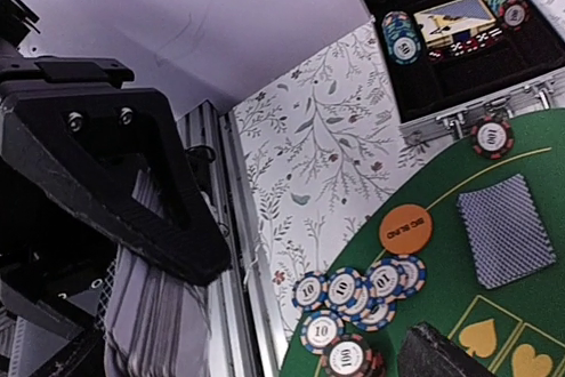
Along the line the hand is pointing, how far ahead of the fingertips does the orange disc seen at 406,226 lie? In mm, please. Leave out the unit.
197

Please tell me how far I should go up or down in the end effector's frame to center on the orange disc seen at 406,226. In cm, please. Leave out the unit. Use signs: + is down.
10.7

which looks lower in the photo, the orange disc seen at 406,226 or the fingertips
the fingertips

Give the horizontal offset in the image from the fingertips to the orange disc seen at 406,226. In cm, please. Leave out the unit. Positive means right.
13.5

